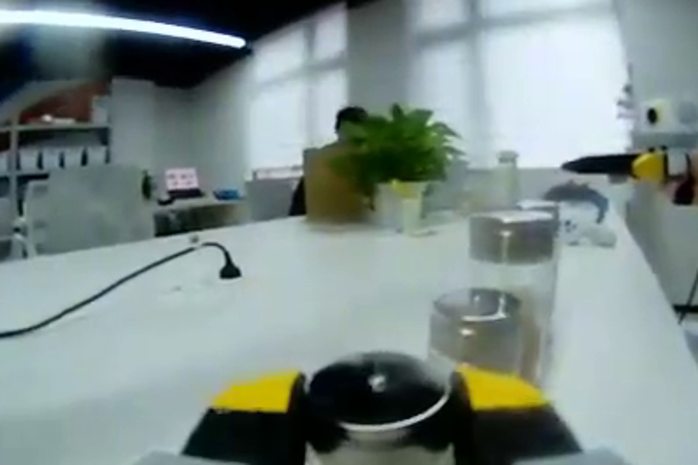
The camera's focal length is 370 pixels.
how wide would u say the shiny metal lid near [518, 236] is
Answer in mm. 30 millimetres
For this image, determine the depth of the potted plant. Answer in mm. 1062 millimetres
